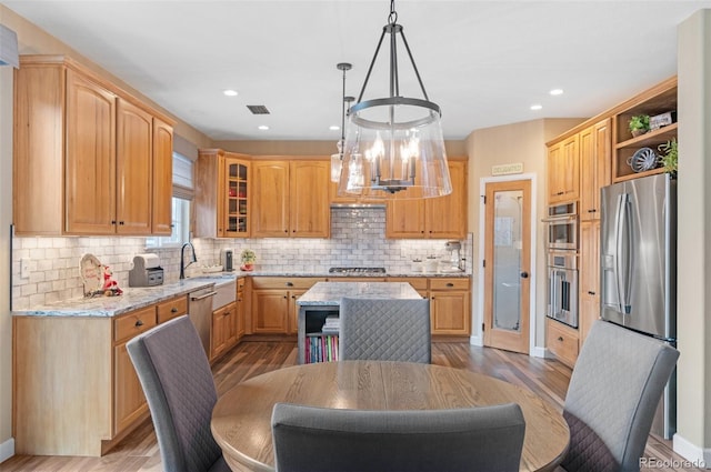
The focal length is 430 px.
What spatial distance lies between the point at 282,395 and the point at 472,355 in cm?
376

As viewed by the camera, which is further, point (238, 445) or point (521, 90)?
point (521, 90)

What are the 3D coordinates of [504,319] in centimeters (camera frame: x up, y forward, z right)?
(-98, 511, 177)

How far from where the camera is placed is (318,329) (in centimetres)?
334

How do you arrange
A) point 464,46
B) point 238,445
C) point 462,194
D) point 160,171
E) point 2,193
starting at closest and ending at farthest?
point 238,445
point 2,193
point 464,46
point 160,171
point 462,194

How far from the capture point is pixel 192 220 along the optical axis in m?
5.39

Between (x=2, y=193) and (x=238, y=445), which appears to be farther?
(x=2, y=193)

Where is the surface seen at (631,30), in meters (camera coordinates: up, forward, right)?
(1.33, 2.79, 1.78)

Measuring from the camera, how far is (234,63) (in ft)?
10.9

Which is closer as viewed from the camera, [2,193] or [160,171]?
[2,193]

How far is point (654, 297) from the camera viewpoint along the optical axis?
285 cm

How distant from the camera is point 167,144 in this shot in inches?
150

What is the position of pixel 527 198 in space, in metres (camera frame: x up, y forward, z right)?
(0.43, 4.93, 1.96)

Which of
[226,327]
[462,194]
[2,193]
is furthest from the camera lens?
[462,194]

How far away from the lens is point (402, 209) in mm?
5727

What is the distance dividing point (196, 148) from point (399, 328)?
402 centimetres

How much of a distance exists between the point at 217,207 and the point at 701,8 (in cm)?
485

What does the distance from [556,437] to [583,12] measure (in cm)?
249

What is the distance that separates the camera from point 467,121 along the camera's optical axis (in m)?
4.96

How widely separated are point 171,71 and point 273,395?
118 inches

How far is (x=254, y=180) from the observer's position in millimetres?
5730

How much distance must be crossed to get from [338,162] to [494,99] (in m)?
1.77

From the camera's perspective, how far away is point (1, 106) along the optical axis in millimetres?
2439
